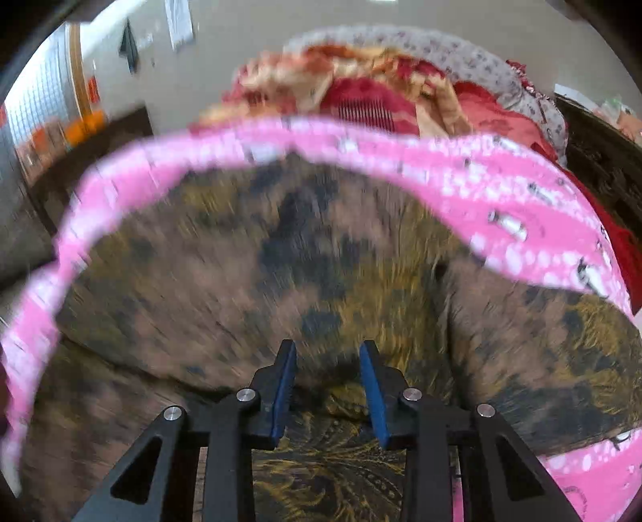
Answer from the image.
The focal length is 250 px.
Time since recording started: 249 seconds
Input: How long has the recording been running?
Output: 249 seconds.
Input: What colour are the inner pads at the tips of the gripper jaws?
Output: Blue.
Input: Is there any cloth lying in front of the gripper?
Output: Yes, there is.
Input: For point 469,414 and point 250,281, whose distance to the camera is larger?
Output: point 250,281
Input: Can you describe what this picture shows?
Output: A black two-jawed gripper reaches over dark patterned fabric spread on a patterned sheet, with more cloth piled behind and a tiled floor beyond.
